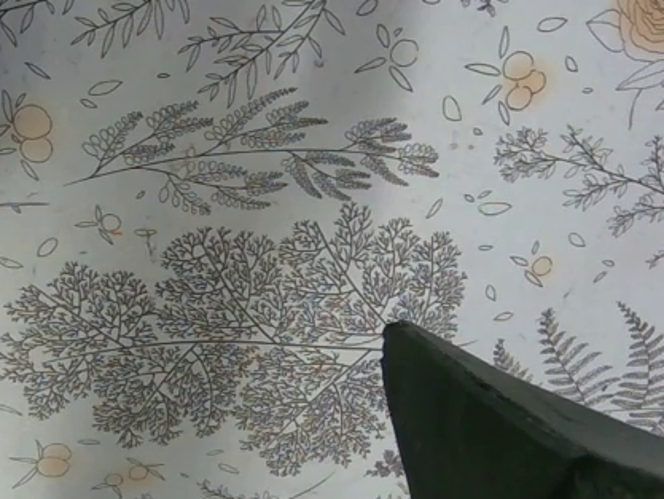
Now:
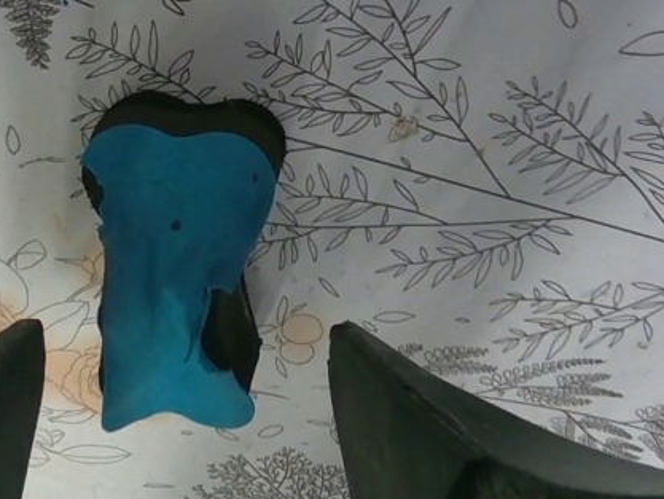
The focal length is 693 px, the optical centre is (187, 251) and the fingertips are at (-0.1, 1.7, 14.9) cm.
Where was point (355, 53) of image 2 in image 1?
out of view
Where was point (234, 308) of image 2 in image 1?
out of view
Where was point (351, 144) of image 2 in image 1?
out of view
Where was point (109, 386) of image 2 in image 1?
out of view
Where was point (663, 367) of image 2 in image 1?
[345, 82]
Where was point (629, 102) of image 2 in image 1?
out of view
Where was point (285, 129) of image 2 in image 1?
out of view
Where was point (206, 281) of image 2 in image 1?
out of view
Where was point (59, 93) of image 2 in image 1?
out of view
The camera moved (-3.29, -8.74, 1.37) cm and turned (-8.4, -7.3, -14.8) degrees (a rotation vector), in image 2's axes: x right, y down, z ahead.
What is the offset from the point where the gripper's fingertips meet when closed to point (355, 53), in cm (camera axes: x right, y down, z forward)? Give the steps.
Same point in image 1: out of view, so can't triangulate
Estimated depth ≈ 13.0 cm
Right of the camera = (x - centre x) * depth / focal length = (355 - 187) * 13.0 / 693 = 3.2 cm
Down from the camera = (y - centre y) * depth / focal length = (53 - 251) * 13.0 / 693 = -3.7 cm
Offset = (right, down, depth) - fingertips = (3.2, -3.7, 13.0) - (-0.1, 1.7, 14.9) = (3.3, -5.4, -1.9) cm
Between the fingers? no
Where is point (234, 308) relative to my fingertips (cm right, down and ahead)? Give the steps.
Same point in image 1: out of view, so can't triangulate
Estimated depth ≈ 14.3 cm
Right of the camera = (x - centre x) * depth / focal length = (234 - 187) * 14.3 / 693 = 1.0 cm
Down from the camera = (y - centre y) * depth / focal length = (308 - 251) * 14.3 / 693 = 1.2 cm
Offset = (right, down, depth) - fingertips = (1.0, 1.2, 14.3) - (-0.1, 1.7, 14.9) = (1.1, -0.5, -0.6) cm
Between the fingers? yes
